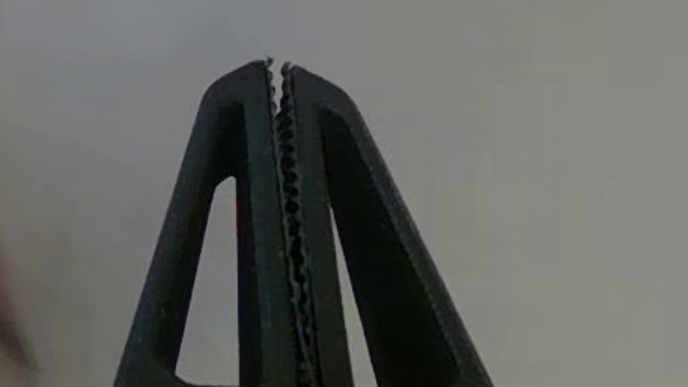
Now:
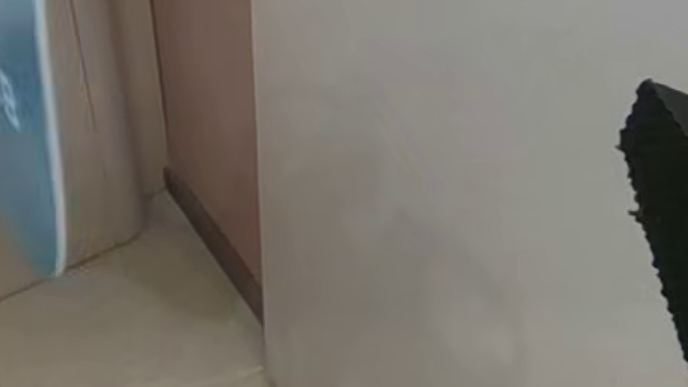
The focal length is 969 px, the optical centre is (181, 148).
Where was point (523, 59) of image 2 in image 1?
[174, 80]
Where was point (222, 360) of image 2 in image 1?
out of view
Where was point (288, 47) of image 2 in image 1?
out of view
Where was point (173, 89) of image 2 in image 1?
out of view
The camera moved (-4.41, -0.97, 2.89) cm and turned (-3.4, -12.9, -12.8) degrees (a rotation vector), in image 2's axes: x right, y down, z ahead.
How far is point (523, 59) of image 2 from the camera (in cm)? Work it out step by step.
In image 1: (174, 80)
Lens distortion: small
Without the rotation = (174, 80) rotated by (3.4, 12.9, 12.8) degrees = (417, 45)
Parallax in x = 417 - 523 = -106 px
Pixels from centre = 417 - 181 = 236 px
Depth = (focal length * move right - pixels from centre * move ahead) / parallax = (969 * (-4.41) - 236 * 2.89) / (-106) = (-4273.29 - 682.04) / (-106) = -4955.33 / (-106) = 46.7 cm
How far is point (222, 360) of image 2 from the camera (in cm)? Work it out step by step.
In image 1: out of view, so can't triangulate
Depth ~ 100.4 cm
